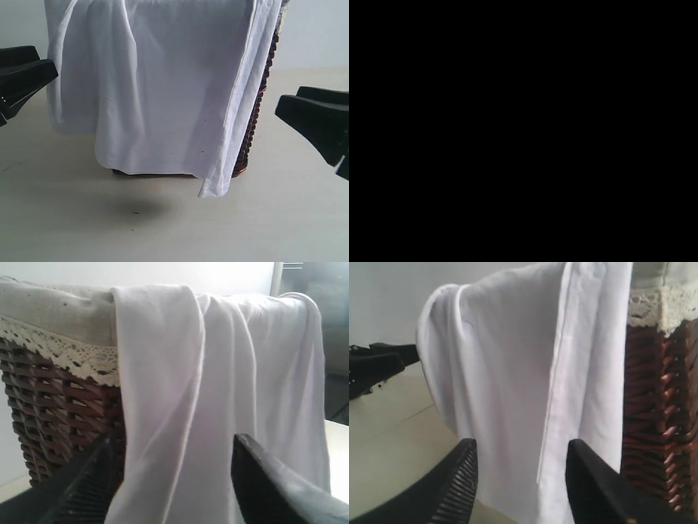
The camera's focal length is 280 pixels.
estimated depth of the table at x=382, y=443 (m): 0.77
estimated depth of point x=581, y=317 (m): 0.18
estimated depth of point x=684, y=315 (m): 0.18
